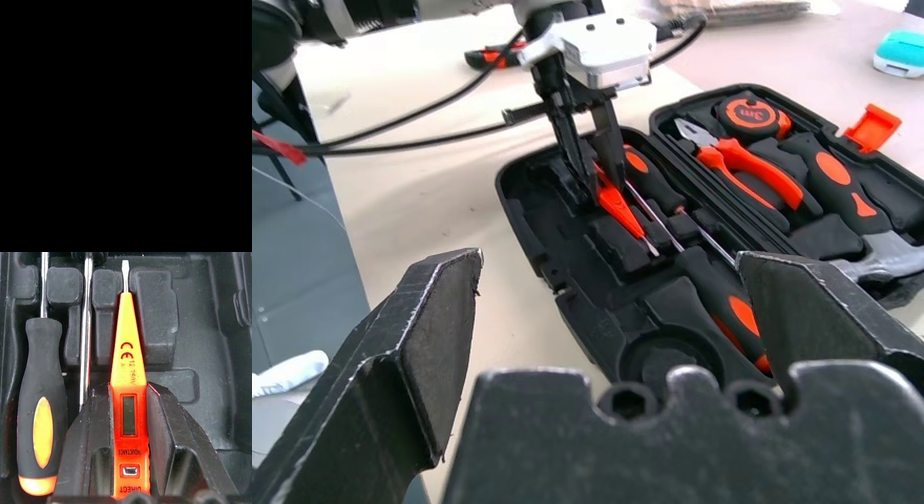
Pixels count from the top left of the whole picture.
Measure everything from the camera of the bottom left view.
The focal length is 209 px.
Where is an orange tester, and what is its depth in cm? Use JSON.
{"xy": [128, 388], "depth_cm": 9.3}
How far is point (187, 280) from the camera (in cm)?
12.3
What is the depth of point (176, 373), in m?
0.117
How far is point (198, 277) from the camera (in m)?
0.122
